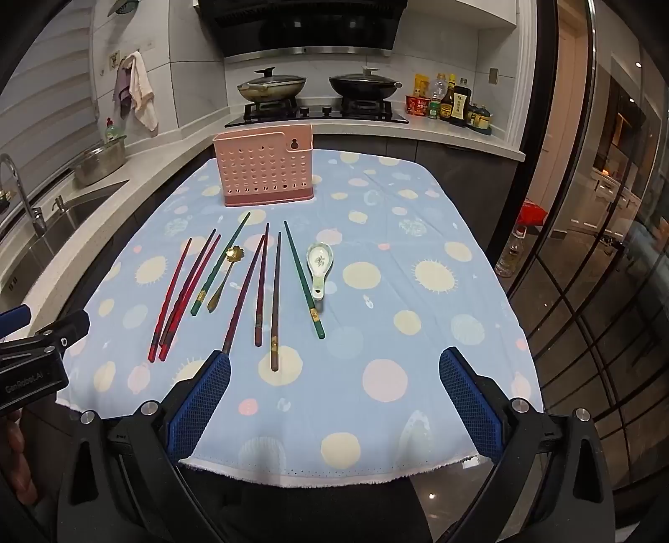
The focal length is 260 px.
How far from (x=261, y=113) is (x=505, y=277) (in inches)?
65.00

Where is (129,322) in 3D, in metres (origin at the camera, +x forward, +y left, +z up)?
(0.274, 0.289, -0.058)

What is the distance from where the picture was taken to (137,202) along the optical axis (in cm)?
46.4

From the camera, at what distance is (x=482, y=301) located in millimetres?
323

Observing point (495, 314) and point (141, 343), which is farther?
point (495, 314)

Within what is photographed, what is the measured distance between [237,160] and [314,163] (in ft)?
0.877

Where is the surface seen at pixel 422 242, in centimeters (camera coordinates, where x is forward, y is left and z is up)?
(40.9, -14.1, 6.3)

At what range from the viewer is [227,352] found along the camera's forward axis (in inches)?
10.19

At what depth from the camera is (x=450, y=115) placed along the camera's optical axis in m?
1.021

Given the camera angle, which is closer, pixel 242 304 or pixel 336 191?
pixel 242 304

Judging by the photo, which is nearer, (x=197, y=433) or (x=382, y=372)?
(x=197, y=433)

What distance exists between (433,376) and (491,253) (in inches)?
50.31

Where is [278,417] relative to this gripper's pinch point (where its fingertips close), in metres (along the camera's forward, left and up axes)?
(0.082, 0.054, -0.089)

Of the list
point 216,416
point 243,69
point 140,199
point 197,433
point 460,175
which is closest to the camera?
point 197,433

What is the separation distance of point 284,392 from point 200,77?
1.313 metres

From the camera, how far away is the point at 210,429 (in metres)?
0.195

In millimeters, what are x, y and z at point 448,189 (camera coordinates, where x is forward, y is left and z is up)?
(990, -479, 394)

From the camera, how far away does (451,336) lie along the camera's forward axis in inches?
11.07

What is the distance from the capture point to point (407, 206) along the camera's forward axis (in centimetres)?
49.2

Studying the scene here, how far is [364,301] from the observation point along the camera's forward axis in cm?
31.8

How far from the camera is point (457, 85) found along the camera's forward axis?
896 millimetres

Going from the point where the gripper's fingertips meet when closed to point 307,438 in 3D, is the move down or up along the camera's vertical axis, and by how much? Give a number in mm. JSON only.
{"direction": "down", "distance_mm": 103}

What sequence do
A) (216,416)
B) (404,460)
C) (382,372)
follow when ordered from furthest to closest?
(382,372) → (216,416) → (404,460)

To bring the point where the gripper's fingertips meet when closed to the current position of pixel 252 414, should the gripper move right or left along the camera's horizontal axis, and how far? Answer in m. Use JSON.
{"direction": "left", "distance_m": 0.080}

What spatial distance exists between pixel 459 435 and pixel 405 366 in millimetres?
95

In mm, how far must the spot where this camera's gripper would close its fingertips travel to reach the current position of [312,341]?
151

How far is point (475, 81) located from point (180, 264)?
1.697 m
